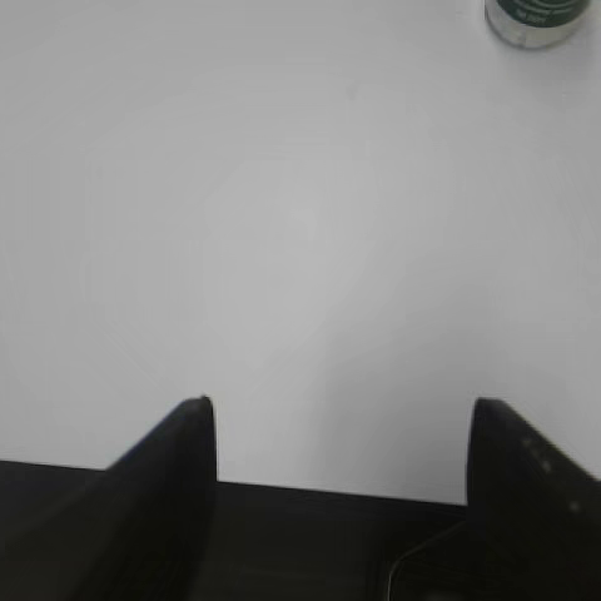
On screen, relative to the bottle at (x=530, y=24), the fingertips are lower.
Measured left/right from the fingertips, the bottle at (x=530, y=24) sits 112 mm right.
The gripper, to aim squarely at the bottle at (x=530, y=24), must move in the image up.
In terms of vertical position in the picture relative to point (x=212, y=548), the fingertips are further up.
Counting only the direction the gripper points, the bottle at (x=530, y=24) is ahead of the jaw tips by 284 mm.
